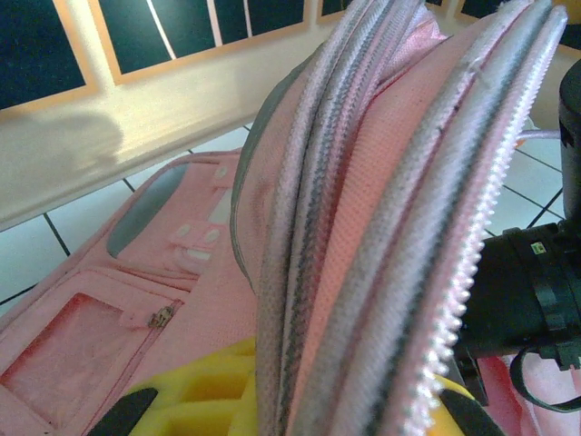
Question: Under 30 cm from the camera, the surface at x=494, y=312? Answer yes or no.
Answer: yes

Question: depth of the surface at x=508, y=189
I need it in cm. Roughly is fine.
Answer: The depth is 50 cm.

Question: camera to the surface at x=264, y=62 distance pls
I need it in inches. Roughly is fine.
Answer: Estimated at 23 in.

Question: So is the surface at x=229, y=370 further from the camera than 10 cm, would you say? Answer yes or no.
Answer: no

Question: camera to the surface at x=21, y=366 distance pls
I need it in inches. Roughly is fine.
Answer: Approximately 12 in.

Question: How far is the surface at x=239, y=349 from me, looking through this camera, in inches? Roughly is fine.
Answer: The depth is 3 in.

